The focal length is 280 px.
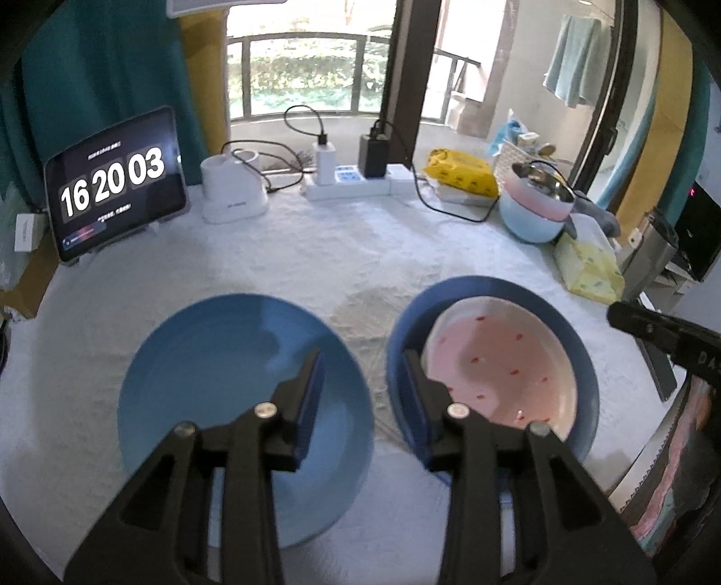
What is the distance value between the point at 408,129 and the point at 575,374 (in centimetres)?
54.3

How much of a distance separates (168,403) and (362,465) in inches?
6.36

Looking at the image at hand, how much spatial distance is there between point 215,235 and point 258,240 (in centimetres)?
6.5

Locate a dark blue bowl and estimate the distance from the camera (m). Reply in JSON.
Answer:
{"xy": [582, 351], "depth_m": 0.166}

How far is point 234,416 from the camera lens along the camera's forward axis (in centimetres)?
18.4

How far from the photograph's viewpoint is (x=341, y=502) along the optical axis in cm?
12.8

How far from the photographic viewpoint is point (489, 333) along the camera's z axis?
0.20 m

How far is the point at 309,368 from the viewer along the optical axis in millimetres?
102

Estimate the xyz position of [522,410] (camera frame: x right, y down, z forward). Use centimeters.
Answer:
(12.7, 9.3, 17.1)

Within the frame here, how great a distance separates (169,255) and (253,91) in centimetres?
174.7

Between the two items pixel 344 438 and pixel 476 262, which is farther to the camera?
pixel 476 262

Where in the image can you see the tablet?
(115, 183)

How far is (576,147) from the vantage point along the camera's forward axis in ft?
5.00

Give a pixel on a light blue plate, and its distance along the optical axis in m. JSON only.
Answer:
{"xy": [216, 360], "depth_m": 0.207}

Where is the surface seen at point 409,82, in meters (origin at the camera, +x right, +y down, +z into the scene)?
(0.103, -0.415, 0.429)

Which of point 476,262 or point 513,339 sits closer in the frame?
point 513,339

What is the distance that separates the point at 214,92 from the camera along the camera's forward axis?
0.29 meters

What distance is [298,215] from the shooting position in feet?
1.23

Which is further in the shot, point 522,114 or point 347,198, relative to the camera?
point 522,114

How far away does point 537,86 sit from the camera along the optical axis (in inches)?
59.77
